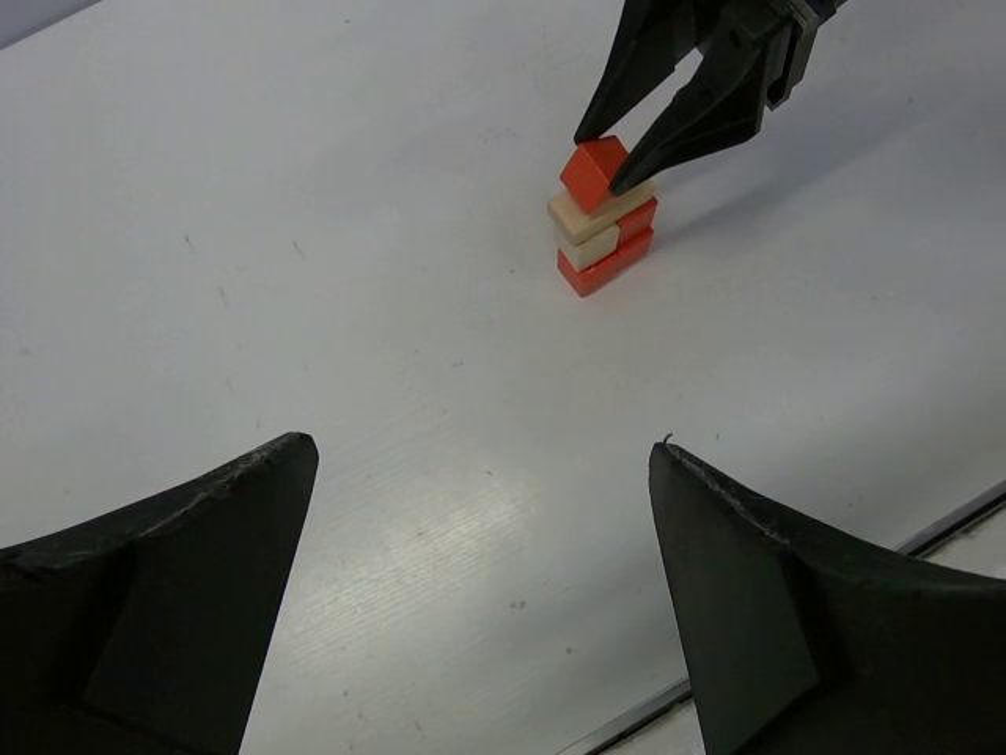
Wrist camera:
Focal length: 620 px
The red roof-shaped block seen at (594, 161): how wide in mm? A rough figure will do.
Somewhere near 37 mm.
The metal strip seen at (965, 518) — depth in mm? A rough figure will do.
About 372 mm.
